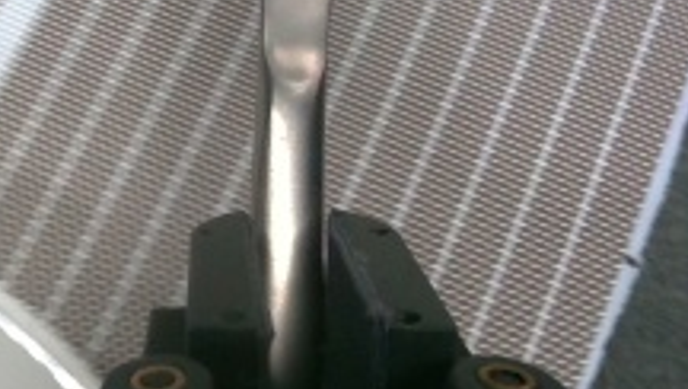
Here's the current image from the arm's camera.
**Which is at a greater distance from the camera, the surface at (x=380, y=320) or the surface at (x=183, y=100)?
1) the surface at (x=380, y=320)
2) the surface at (x=183, y=100)**
2

**Give the depth of the surface at (x=74, y=65) relative to the camera.
1) 165 millimeters
2) 320 millimeters**
1

**How much distance separates the camera from the surface at (x=406, y=199)?
1) 78 millimeters
2) 169 millimeters
3) 115 millimeters
4) 53 millimeters**
2

**Which one is closer to the lens, the surface at (x=43, y=278) or the surface at (x=600, y=148), in this image?
1) the surface at (x=43, y=278)
2) the surface at (x=600, y=148)**
1

**distance camera the surface at (x=629, y=282)
1) 172 millimeters
2) 491 millimeters
3) 291 millimeters
4) 830 millimeters**
1

**Estimate, in the real 3D scene, the distance from the surface at (x=380, y=320) to the surface at (x=183, y=100).
1) 50 millimeters
2) 105 millimeters**
2

